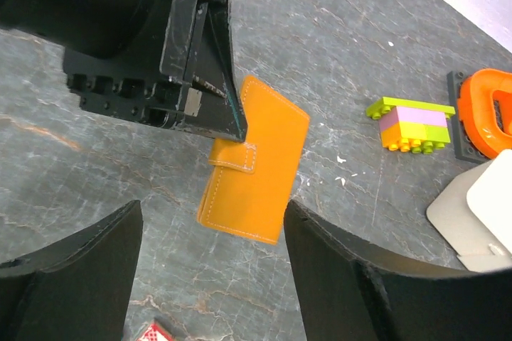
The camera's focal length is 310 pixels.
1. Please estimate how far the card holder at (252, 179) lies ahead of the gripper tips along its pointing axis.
Roughly 46 mm.
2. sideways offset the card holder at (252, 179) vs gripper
26 mm right.
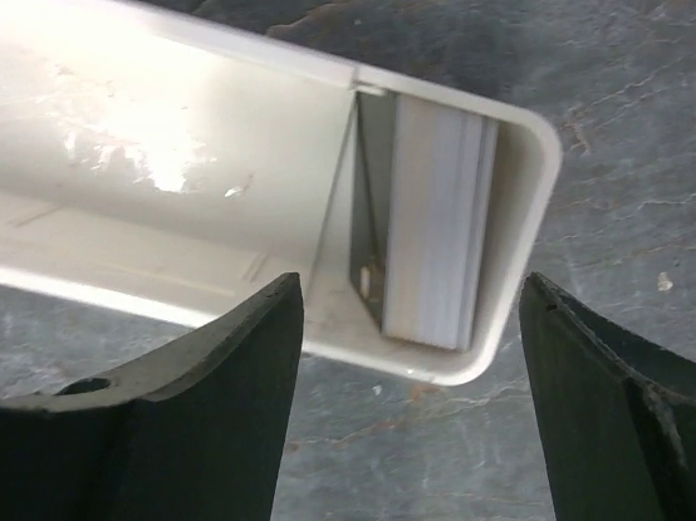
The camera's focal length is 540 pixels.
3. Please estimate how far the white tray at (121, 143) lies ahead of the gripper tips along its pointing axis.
Roughly 82 mm.
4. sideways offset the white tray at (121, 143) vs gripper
119 mm left.
